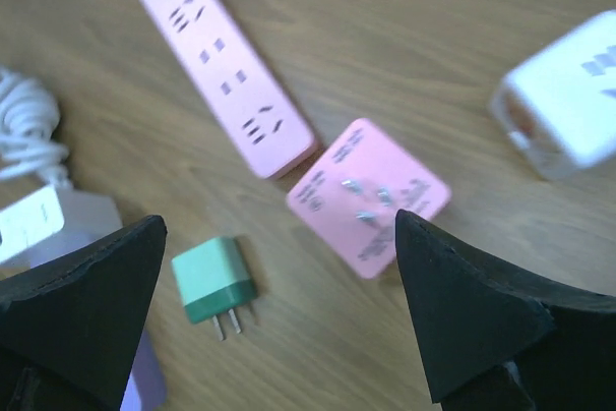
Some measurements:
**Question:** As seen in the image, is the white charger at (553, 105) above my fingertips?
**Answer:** Yes

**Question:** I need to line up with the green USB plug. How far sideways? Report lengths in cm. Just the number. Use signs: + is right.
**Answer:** -4.5

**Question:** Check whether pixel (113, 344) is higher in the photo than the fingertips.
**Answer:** No

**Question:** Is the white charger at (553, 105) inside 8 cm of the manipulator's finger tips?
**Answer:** No

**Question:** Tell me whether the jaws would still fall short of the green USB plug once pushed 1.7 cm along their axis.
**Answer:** Yes

